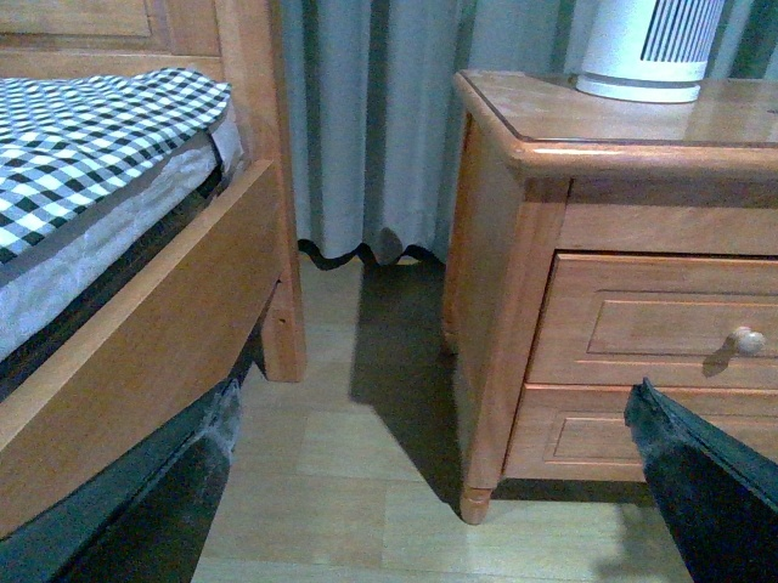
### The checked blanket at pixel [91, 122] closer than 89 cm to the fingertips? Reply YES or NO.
YES

